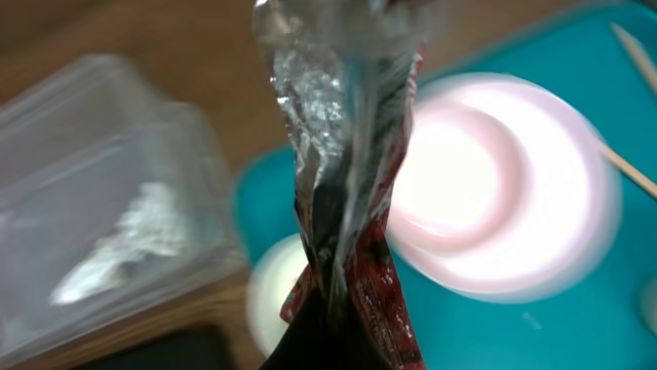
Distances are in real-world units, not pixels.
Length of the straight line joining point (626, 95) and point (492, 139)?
roughly 11.8 cm
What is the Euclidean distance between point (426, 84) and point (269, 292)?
roughly 24.0 cm
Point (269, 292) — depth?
roughly 29.2 cm
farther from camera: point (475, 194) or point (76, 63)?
point (76, 63)
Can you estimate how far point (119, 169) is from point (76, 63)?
roughly 15.1 cm
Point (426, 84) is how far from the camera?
roughly 31.6 cm
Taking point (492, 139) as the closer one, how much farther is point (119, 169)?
roughly 7.3 cm
